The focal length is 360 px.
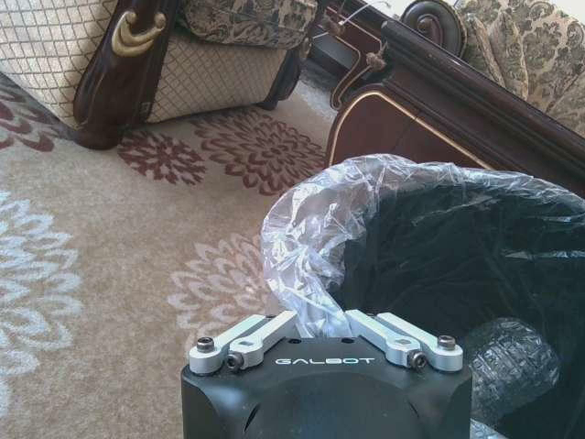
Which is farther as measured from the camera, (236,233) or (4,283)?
(236,233)

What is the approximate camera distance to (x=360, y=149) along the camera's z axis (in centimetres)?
66.9

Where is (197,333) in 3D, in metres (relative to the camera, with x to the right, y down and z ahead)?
(-0.153, 0.183, 0.577)

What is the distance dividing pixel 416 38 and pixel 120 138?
66.8 centimetres

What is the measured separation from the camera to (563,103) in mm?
1923

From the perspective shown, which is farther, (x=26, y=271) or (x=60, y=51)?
(x=60, y=51)

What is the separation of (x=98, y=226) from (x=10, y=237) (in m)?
0.128

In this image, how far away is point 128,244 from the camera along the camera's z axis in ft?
2.128

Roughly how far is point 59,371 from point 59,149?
485mm

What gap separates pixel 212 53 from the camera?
92.4 cm

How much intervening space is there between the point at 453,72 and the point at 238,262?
0.511 metres

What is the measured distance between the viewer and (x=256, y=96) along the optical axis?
1.313 m

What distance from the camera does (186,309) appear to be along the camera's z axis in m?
0.602

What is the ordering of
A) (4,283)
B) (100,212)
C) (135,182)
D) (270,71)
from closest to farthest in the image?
(4,283)
(100,212)
(135,182)
(270,71)

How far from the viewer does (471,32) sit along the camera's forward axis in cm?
158.4

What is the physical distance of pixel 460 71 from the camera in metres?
0.529

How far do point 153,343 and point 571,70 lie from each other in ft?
7.746

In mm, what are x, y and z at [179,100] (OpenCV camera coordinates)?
(-292, -309, 939)

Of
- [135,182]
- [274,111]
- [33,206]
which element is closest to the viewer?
[33,206]

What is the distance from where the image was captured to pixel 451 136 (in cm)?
59.4

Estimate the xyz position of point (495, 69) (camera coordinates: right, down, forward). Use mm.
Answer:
(912, -674, 1611)

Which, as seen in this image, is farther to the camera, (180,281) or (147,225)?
(147,225)

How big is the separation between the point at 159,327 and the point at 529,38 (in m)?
2.272
